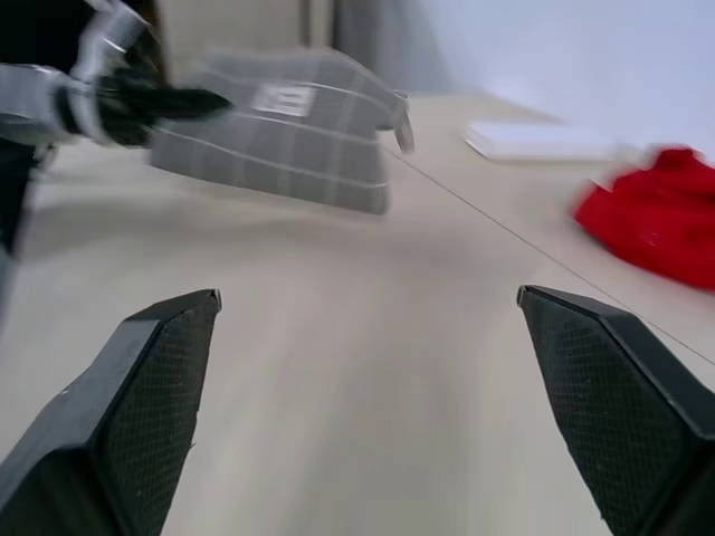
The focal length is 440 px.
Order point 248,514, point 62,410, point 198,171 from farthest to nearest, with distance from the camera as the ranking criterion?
point 198,171, point 248,514, point 62,410

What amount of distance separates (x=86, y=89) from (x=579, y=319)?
38.6cm

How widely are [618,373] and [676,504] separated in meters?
0.018

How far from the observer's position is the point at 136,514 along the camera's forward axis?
0.063 m

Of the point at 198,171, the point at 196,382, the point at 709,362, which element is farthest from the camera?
the point at 198,171

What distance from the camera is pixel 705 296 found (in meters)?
0.349

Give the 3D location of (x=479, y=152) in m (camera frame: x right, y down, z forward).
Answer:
(0.178, -0.160, 0.611)

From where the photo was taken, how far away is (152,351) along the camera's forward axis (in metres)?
0.069

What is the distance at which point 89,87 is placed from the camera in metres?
0.337

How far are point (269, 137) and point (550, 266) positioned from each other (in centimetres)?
26.4

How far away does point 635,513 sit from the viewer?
6.4cm

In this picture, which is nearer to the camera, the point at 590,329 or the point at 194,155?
the point at 590,329

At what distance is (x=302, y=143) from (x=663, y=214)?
0.313m

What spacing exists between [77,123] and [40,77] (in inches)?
1.72

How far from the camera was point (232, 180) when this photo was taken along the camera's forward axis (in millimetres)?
388

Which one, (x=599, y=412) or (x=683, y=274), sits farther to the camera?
(x=683, y=274)

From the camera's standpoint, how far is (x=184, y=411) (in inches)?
3.15

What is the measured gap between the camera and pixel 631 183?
0.413 meters

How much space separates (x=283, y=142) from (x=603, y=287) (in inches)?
11.40

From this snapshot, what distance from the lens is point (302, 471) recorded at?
8.04 inches

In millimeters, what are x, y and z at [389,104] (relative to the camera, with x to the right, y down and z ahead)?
(33, -141, 379)

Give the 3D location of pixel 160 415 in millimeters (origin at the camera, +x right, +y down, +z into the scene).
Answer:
(-31, 24, 70)
